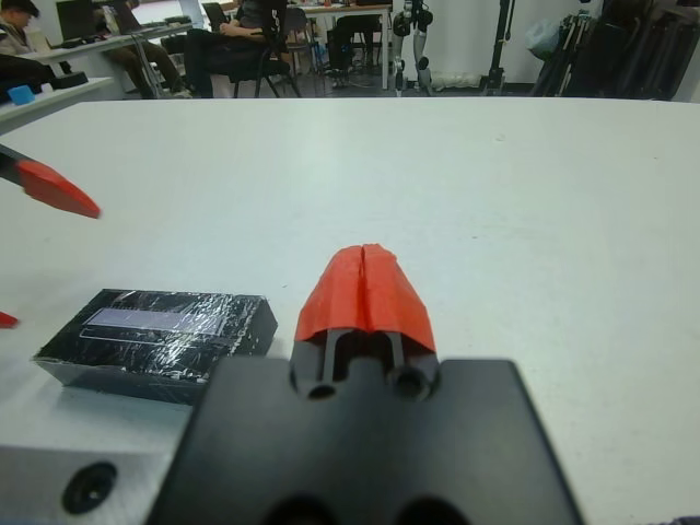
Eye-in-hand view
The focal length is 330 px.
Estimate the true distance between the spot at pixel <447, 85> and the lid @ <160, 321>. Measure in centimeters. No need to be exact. approximately 361cm
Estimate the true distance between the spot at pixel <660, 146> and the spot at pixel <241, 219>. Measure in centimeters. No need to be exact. approximately 47cm
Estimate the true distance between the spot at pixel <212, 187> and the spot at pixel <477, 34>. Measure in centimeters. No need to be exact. approximately 344cm
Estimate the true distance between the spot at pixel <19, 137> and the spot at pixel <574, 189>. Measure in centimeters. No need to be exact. approximately 88cm
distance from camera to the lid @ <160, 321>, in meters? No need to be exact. approximately 0.17m
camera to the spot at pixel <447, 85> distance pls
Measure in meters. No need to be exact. approximately 3.09m
